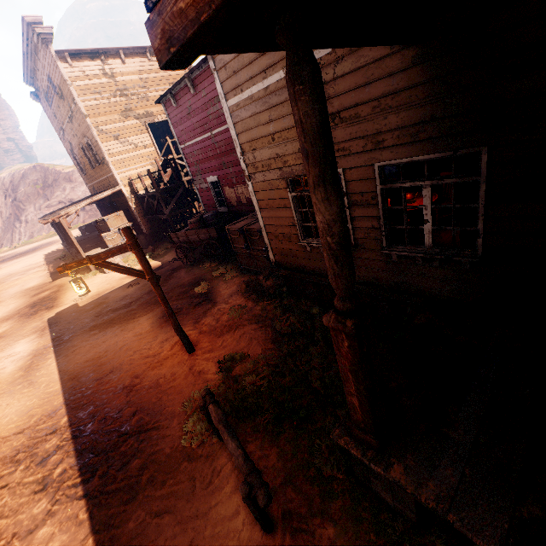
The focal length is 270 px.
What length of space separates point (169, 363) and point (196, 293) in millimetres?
3575

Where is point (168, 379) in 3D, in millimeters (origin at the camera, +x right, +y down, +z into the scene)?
(-2417, 2456, 6312)

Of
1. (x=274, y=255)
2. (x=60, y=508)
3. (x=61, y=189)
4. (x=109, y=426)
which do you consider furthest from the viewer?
(x=61, y=189)

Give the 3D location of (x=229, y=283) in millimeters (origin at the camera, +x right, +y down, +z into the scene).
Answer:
(-1604, 389, 9969)

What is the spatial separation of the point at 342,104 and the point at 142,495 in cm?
668

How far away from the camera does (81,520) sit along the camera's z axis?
4.07 m

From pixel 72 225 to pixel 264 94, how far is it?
57.8 metres

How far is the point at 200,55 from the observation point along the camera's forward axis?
1.43 m

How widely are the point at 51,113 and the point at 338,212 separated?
91.4 feet

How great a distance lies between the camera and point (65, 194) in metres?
51.5

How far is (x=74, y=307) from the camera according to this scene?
12.3 meters

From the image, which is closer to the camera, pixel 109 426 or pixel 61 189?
pixel 109 426

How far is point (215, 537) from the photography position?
3.44 m

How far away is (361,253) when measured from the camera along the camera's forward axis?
17.4ft

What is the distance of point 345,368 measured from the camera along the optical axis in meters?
2.56

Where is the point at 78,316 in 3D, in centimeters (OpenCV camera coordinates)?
(-806, 178, 1128)

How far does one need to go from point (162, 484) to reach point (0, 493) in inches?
130

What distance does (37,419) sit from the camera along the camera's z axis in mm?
6352

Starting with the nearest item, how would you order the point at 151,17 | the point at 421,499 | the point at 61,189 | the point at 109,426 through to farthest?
1. the point at 151,17
2. the point at 421,499
3. the point at 109,426
4. the point at 61,189

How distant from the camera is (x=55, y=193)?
5184cm

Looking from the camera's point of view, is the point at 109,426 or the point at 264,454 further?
the point at 109,426

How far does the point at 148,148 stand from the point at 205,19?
19.9m

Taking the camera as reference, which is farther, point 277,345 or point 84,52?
point 84,52
